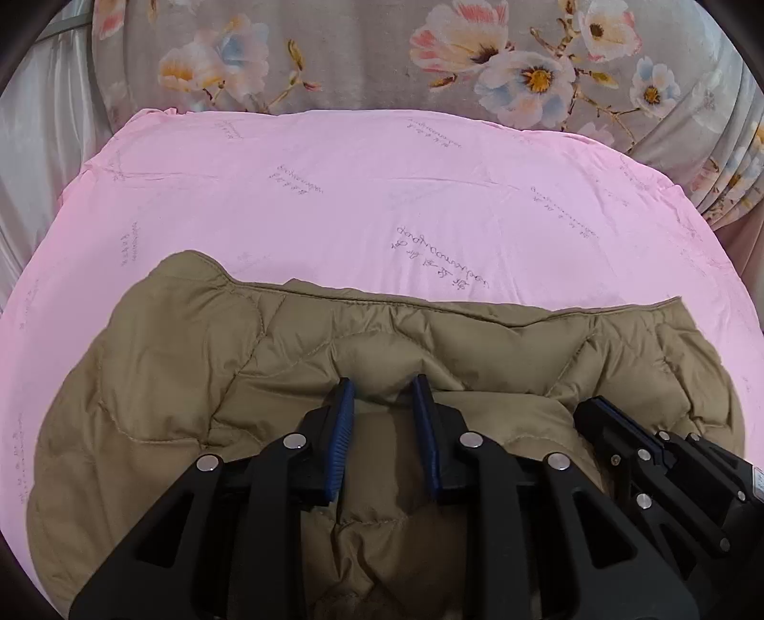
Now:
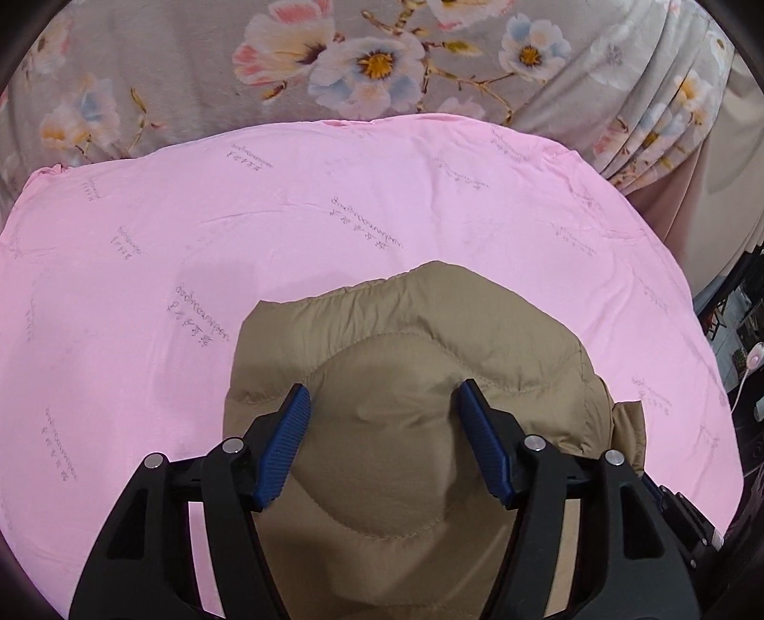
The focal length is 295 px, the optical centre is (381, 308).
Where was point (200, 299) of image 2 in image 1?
[435, 244]
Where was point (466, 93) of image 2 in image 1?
[602, 121]
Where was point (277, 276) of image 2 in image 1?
[513, 240]
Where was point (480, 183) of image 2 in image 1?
[625, 202]
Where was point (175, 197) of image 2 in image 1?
[355, 150]
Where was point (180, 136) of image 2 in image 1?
[335, 102]
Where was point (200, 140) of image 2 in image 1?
[361, 110]
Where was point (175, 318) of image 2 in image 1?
[407, 257]
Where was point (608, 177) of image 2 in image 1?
[701, 212]
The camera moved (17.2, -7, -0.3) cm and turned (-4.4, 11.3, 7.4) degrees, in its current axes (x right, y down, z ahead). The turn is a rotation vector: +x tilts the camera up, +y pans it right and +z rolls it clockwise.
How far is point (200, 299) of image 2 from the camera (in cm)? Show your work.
In image 1: (435, 244)
Lens distortion: too large to triangulate
Depth by eye ≈ 25.8 cm
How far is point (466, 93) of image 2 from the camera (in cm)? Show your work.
In image 1: (602, 121)
Lens distortion: too large to triangulate
Depth by eye ≈ 46.0 cm
